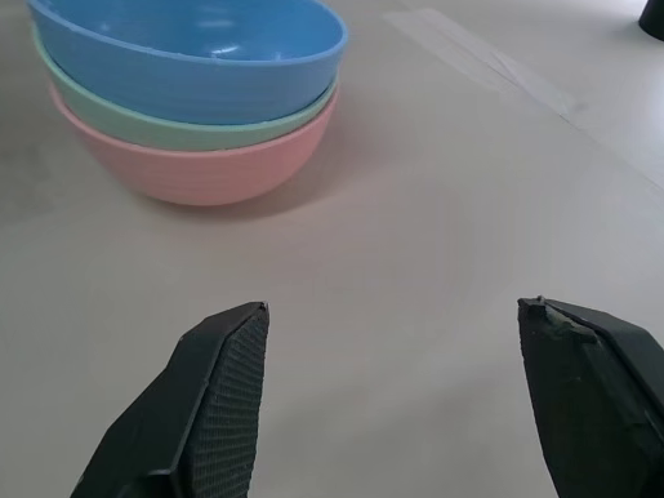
- depth of the pink bowl @ (200, 167) (cm): 20.7
- measured depth of the green bowl @ (175, 136) (cm): 19.7
- 3D dist the pink bowl @ (200, 167) to the green bowl @ (175, 136) (cm): 1.6
- the spot at pixel (339, 178) depth (from camera) (cm): 27.5
- the spot at pixel (159, 209)-to-spot at pixel (656, 152) depth gap (cm): 8.5
